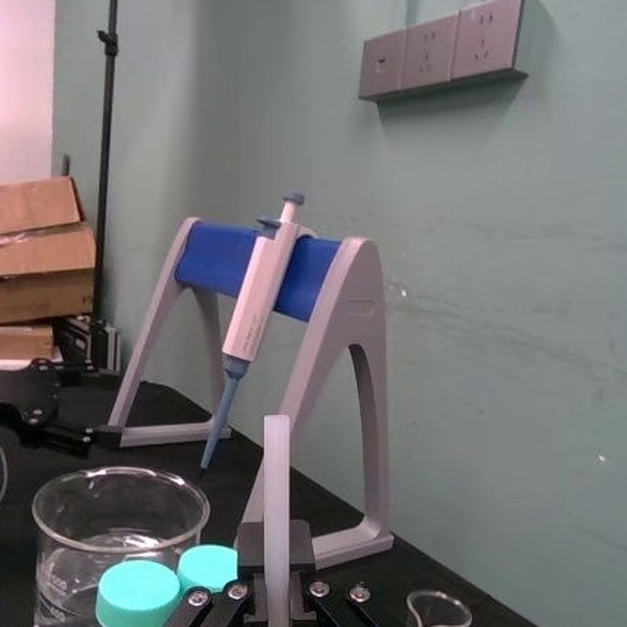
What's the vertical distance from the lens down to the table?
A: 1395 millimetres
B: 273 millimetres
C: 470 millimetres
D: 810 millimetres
B

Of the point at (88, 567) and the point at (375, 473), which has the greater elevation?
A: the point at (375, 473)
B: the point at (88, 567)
B

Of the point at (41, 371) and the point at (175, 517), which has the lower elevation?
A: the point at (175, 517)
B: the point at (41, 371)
A

